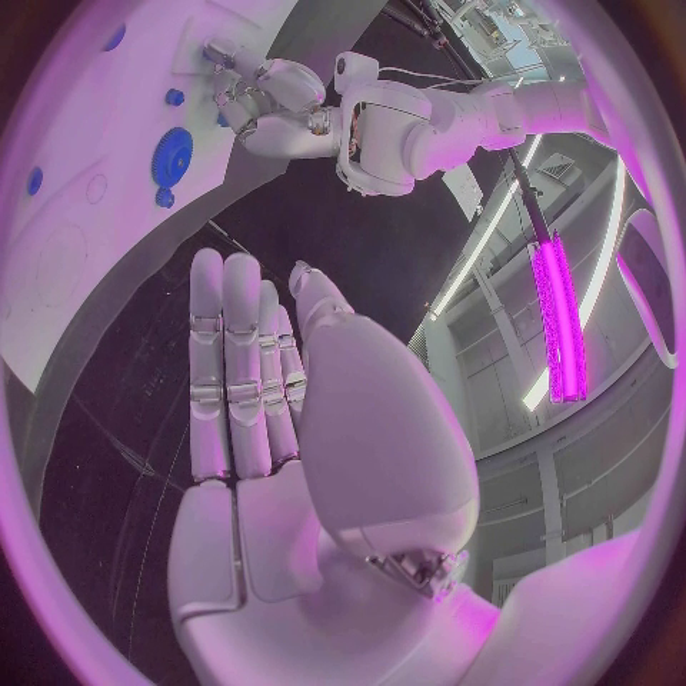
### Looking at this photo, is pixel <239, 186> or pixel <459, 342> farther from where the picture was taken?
pixel <459, 342>

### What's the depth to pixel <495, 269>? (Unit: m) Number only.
2.44

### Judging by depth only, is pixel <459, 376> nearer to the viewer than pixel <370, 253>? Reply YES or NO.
NO.

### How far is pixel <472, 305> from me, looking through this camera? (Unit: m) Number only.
2.48

